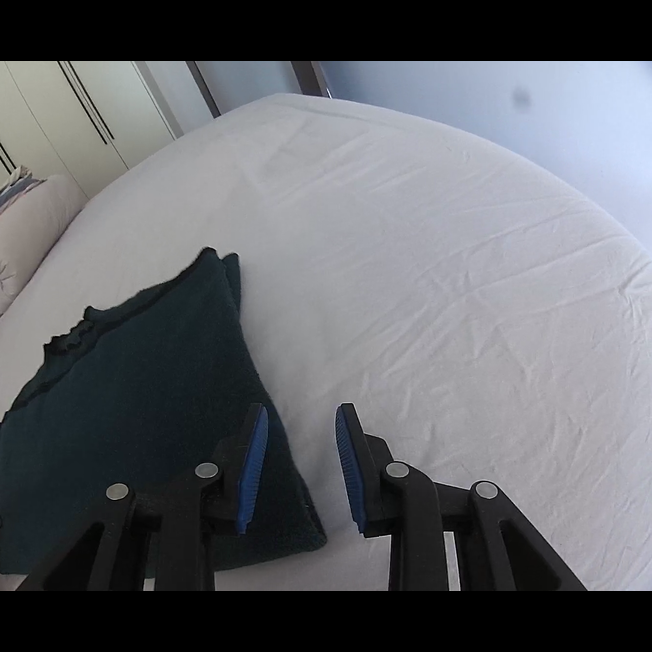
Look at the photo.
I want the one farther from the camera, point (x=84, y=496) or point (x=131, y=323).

point (x=131, y=323)

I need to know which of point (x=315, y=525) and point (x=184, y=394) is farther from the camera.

point (x=184, y=394)

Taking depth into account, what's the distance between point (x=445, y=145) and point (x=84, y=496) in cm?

66.3

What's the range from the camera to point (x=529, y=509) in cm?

12.9

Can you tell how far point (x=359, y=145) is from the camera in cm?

45.9

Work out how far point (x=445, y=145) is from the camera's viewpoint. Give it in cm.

40.2

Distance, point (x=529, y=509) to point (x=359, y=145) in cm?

53.9

